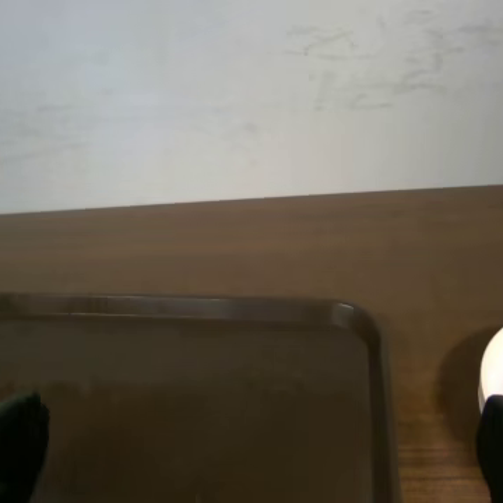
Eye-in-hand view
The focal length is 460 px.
- L/R offset from the jaws to the brown tray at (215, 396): 1.3 inches to the left
- fingertip advance needed to reach the brown tray: 7.1 inches
